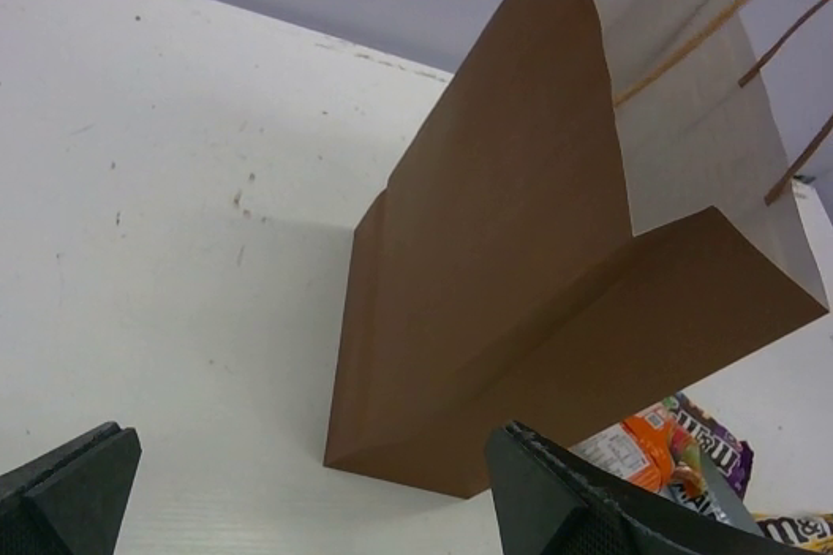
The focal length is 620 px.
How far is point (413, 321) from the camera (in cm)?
34.4
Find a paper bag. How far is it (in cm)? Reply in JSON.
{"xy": [569, 256], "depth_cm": 22.9}
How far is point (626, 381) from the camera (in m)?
0.28
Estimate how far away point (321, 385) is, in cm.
44.2
